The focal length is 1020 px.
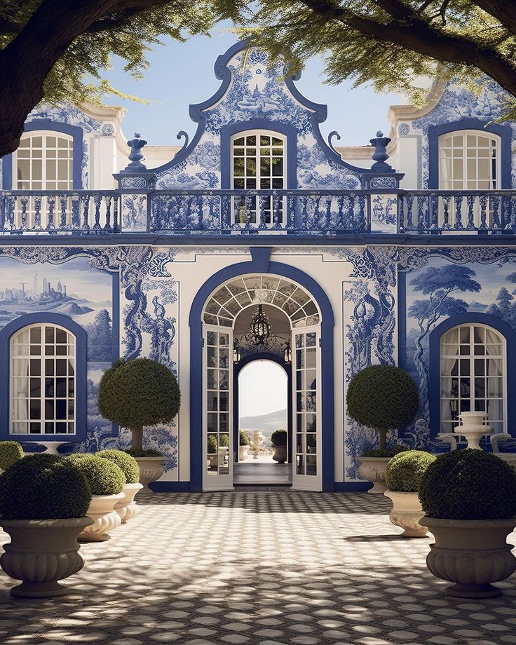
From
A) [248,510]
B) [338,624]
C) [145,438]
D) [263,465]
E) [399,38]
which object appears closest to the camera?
[338,624]

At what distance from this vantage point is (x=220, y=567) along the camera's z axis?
30.8ft

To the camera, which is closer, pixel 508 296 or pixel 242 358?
pixel 508 296

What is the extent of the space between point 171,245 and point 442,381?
5.24 meters

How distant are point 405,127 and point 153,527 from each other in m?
9.92

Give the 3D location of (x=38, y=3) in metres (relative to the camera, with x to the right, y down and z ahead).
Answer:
(-1.71, -2.50, 7.96)

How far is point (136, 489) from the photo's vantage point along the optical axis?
11.9 meters

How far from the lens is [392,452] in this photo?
16.5 metres

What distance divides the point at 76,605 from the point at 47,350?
34.7ft

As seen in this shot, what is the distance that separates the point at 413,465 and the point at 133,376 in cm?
670

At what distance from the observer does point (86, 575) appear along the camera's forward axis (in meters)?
8.90

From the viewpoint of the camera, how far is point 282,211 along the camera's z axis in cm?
1758

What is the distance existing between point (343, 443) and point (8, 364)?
5931mm

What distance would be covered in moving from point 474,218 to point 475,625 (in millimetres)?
11736

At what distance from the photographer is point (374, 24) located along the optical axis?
8.44 metres

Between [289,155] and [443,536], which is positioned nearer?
[443,536]

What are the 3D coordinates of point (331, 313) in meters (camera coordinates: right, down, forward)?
(1.27, -0.15, 17.48)

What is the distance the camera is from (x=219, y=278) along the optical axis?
17484 millimetres

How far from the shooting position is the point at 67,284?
1761 centimetres

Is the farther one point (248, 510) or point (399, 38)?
point (248, 510)

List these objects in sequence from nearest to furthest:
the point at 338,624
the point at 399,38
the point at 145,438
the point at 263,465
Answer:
1. the point at 338,624
2. the point at 399,38
3. the point at 145,438
4. the point at 263,465

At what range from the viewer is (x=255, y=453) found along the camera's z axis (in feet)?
103

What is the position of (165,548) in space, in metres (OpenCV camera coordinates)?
(-0.97, 2.36, 10.59)
